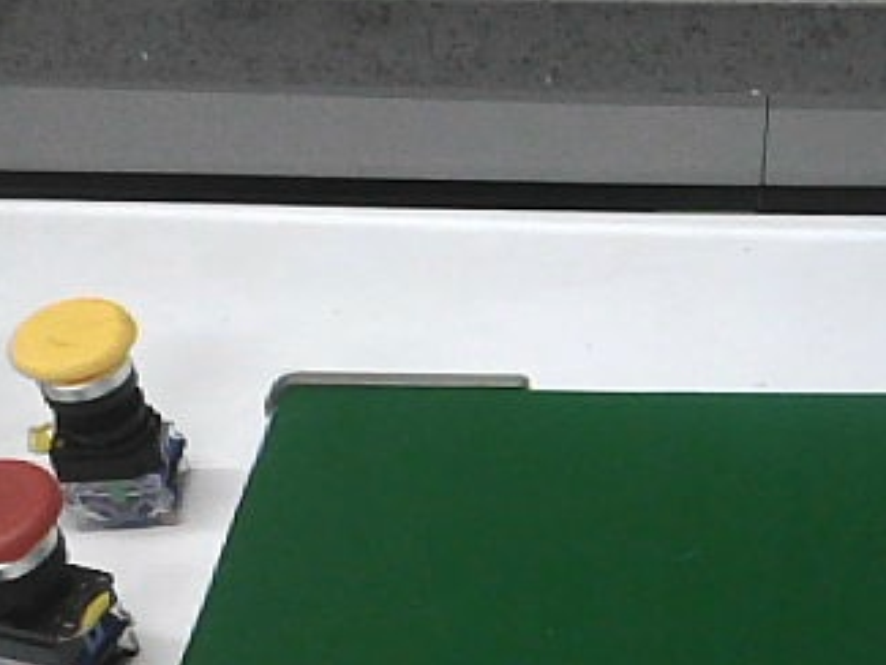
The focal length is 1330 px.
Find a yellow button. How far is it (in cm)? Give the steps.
Pixel: (77, 339)
Edge pixels: (12, 342), (132, 342)
Size in pixels = 132 − 12 = 120 px
Physical size ≈ 3.6 cm
Depth = focal length × physical size / size in pixels = 1330 × 3.6 / 120 = 39.9 cm
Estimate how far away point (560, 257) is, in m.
0.565
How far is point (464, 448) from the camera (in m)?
0.385
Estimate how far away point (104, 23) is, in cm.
53.8
